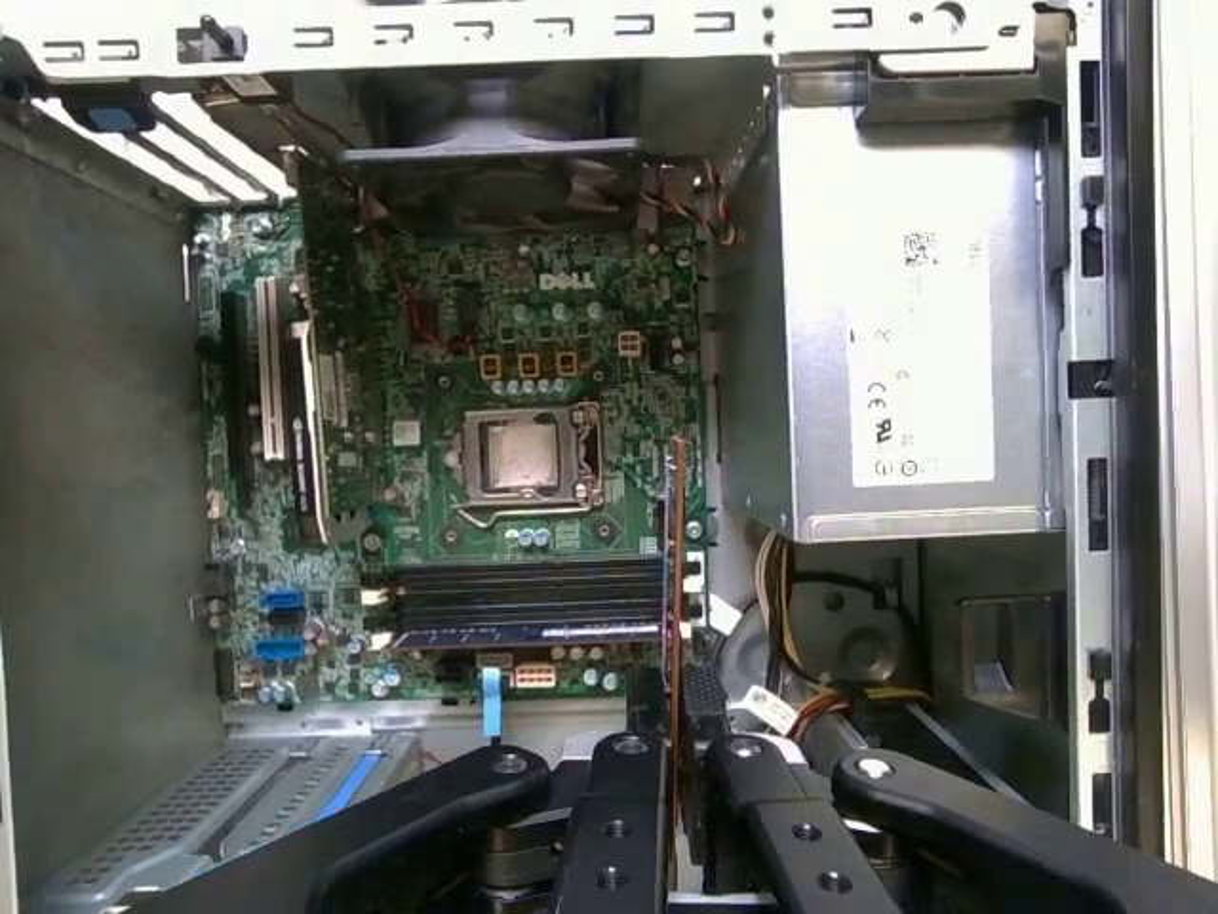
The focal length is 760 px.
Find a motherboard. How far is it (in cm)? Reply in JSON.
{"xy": [442, 417], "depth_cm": 36.8}
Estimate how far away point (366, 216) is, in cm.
34.3
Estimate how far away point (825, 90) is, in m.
0.219
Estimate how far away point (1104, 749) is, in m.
0.219
